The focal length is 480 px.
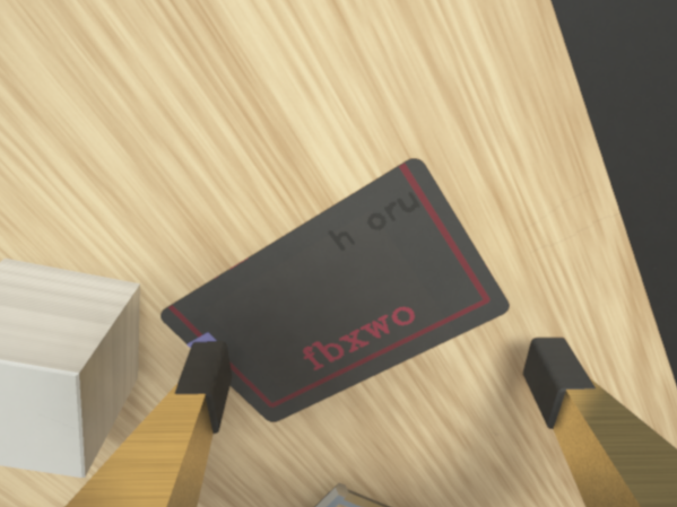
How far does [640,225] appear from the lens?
0.405 feet

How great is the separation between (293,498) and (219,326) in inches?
3.27

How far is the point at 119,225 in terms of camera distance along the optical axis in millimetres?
126

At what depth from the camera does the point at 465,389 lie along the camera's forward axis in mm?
152

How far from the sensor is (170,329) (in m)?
0.142

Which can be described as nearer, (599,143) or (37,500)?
(599,143)

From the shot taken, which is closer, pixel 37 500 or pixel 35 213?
pixel 35 213

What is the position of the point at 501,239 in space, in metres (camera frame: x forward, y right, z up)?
(0.126, 0.042, 0.004)

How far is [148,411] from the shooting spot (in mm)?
159

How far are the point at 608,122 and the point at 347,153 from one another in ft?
0.198

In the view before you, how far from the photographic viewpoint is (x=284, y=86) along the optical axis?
4.24 inches

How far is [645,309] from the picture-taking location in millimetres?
136

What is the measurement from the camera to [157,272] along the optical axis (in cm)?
13.3

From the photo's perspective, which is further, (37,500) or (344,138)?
(37,500)

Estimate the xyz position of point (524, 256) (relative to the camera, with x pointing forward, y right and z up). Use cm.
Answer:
(12.8, 4.9, -0.1)

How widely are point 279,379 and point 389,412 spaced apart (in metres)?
0.038

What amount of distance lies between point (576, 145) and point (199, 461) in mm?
112

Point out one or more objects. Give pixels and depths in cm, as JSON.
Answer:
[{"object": "cube", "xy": [52, 365], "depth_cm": 10.4}, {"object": "card", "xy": [344, 295], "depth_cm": 13.4}]
